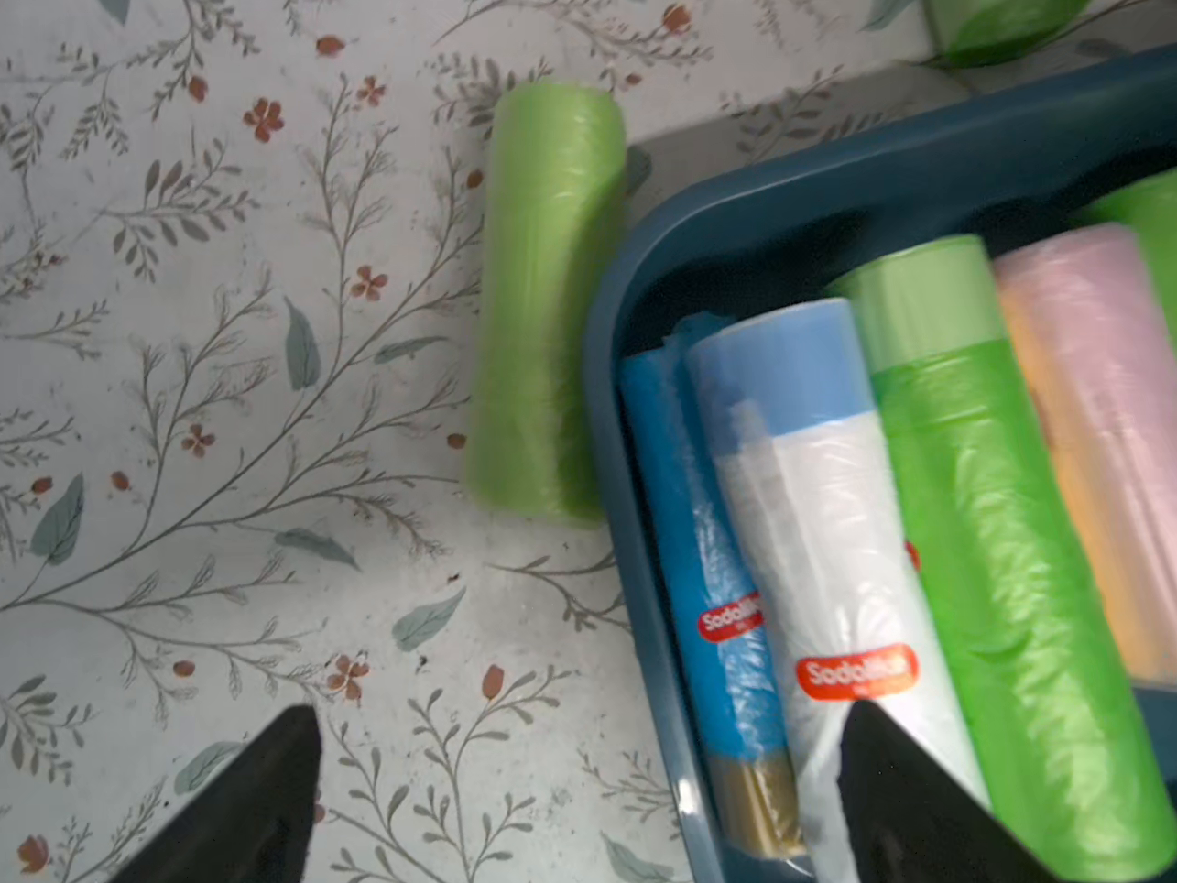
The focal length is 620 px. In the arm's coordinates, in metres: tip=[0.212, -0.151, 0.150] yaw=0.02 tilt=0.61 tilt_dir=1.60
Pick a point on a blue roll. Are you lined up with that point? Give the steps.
Blue roll: pixel (713, 598)
Going straight down, the gripper lands at: (578, 584)
Gap right in the picture ≈ 0.040 m
Gap up in the picture ≈ 0.003 m
Picture right, in the arm's axes = (cos(yaw), sin(yaw)) = (cos(0.02), sin(0.02)) = (1.000, 0.020)
Picture up, in the arm's axes = (-sin(yaw), cos(yaw)) = (-0.020, 1.000)
Move = gap right · picture right + gap up · picture up = 0.040 · (1.000, 0.020) + 0.003 · (-0.020, 1.000) = (0.040, 0.004) m
Goal = tip + move = (0.212, -0.151) + (0.040, 0.004) = (0.252, -0.147) m
Length of the move = √(0.040² + 0.004²) = 0.040 m
Lined up (within 0.02 m)? 0.040 ≥ 0.02, so no
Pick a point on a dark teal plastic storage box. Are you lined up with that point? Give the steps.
Dark teal plastic storage box: pixel (988, 167)
Going straight down, the gripper lands at: (578, 584)
Gap right in the picture ≈ 0.133 m
Gap up in the picture ≈ 0.128 m
Picture right, in the arm's axes = (cos(yaw), sin(yaw)) = (cos(0.02), sin(0.02)) = (1.000, 0.020)
Picture up, in the arm's axes = (-sin(yaw), cos(yaw)) = (-0.020, 1.000)
Move = gap right · picture right + gap up · picture up = 0.133 · (1.000, 0.020) + 0.128 · (-0.020, 1.000) = (0.130, 0.131) m
Goal = tip + move = (0.212, -0.151) + (0.130, 0.131) = (0.342, -0.020) m
Length of the move = √(0.130² + 0.131²) = 0.185 m
Lined up (within 0.02 m)? 0.185 ≥ 0.02, so no
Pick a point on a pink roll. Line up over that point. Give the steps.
Pink roll: pixel (1147, 503)
Going straight down, the gripper lands at: (578, 584)
Gap right in the picture ≈ 0.165 m
Gap up in the picture ≈ 0.029 m
Picture right, in the arm's axes = (cos(yaw), sin(yaw)) = (cos(0.02), sin(0.02)) = (1.000, 0.020)
Picture up, in the arm's axes = (-sin(yaw), cos(yaw)) = (-0.020, 1.000)
Move = gap right · picture right + gap up · picture up = 0.165 · (1.000, 0.020) + 0.029 · (-0.020, 1.000) = (0.164, 0.032) m
Goal = tip + move = (0.212, -0.151) + (0.164, 0.032) = (0.376, -0.119) m
Length of the move = √(0.164² + 0.032²) = 0.167 m
Lined up already (within 0.02 m)? 0.167 ≥ 0.02, so no
